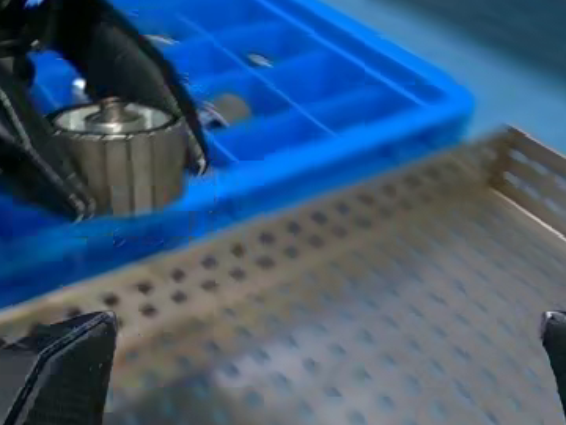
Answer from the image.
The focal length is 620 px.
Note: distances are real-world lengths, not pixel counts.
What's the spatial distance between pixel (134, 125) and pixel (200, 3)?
12.8 in or so.
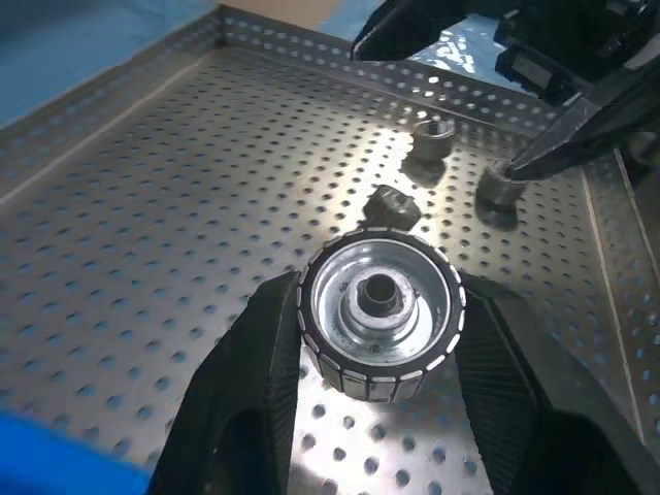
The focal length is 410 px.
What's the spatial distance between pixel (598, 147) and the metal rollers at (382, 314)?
3.7 in or so.
